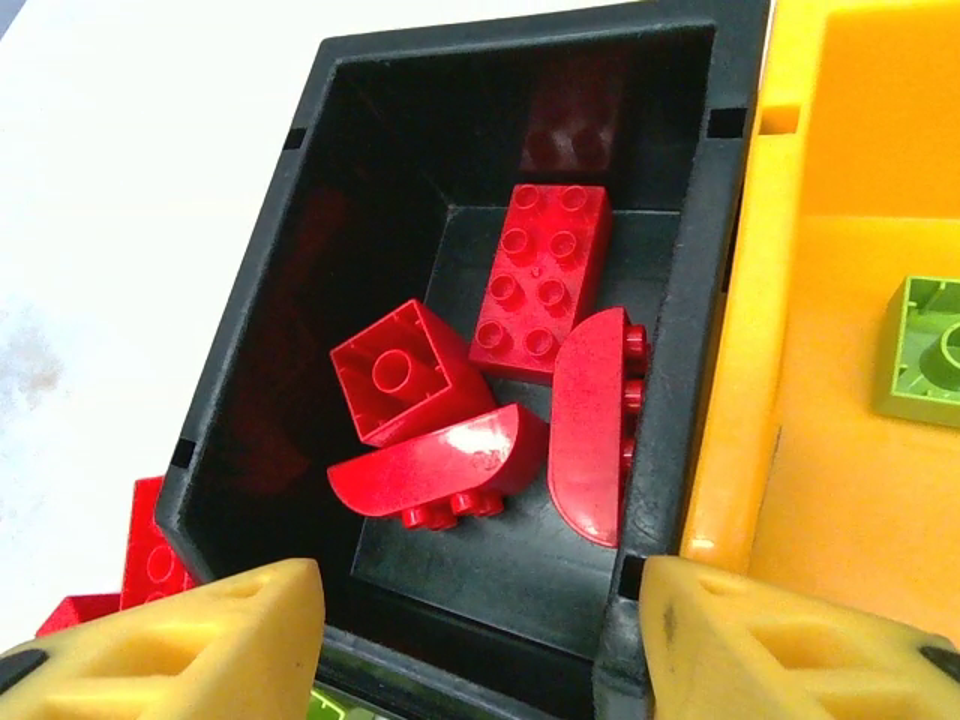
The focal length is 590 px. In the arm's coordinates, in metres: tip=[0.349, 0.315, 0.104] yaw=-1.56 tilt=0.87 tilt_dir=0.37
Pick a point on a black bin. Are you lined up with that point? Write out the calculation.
Black bin: pixel (257, 300)
Spot straight below the gripper: (603, 584)
Offset right in the image: about -0.068 m
Offset up in the image: about 0.070 m
Image right, in the arm's axes = (cos(yaw), sin(yaw)) = (cos(-1.56), sin(-1.56)) = (0.011, -1.000)
Image up, in the arm's axes = (-sin(yaw), cos(yaw)) = (1.000, 0.011)
Move = offset right * image right + offset up * image up = -0.068 * (0.011, -1.000) + 0.070 * (1.000, 0.011) = (0.069, 0.069) m
Goal = tip + move = (0.349, 0.315) + (0.069, 0.069) = (0.418, 0.384) m
Distance to move = sqrt(0.069^2 + 0.069^2) = 0.098 m
Lined up (within 0.02 m)? 0.098 >= 0.02, so no
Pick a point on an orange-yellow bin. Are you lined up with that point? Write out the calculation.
Orange-yellow bin: pixel (840, 225)
Spot straight below the gripper: (603, 584)
Offset right in the image: about 0.080 m
Offset up in the image: about 0.101 m
Image right, in the arm's axes = (cos(yaw), sin(yaw)) = (cos(-1.56), sin(-1.56)) = (0.011, -1.000)
Image up, in the arm's axes = (-sin(yaw), cos(yaw)) = (1.000, 0.011)
Move = offset right * image right + offset up * image up = 0.080 * (0.011, -1.000) + 0.101 * (1.000, 0.011) = (0.102, -0.079) m
Goal = tip + move = (0.349, 0.315) + (0.102, -0.079) = (0.451, 0.236) m
Distance to move = sqrt(0.102^2 + (-0.079)^2) = 0.129 m
Lined up (within 0.02 m)? 0.129 >= 0.02, so no
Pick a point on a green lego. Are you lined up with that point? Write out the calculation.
Green lego: pixel (930, 353)
Spot straight below the gripper: (603, 584)
Offset right in the image: about 0.089 m
Offset up in the image: about 0.053 m
Image right, in the arm's axes = (cos(yaw), sin(yaw)) = (cos(-1.56), sin(-1.56)) = (0.011, -1.000)
Image up, in the arm's axes = (-sin(yaw), cos(yaw)) = (1.000, 0.011)
Move = offset right * image right + offset up * image up = 0.089 * (0.011, -1.000) + 0.053 * (1.000, 0.011) = (0.054, -0.088) m
Goal = tip + move = (0.349, 0.315) + (0.054, -0.088) = (0.403, 0.227) m
Distance to move = sqrt(0.054^2 + (-0.088)^2) = 0.103 m
Lined up (within 0.02 m)? 0.103 >= 0.02, so no
